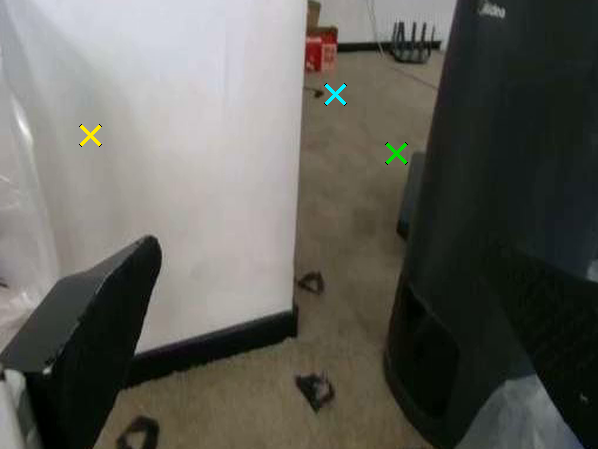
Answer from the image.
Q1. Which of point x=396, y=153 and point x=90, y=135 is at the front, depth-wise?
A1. point x=90, y=135

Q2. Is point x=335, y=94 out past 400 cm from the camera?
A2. No

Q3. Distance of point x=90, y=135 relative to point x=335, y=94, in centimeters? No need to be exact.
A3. 184

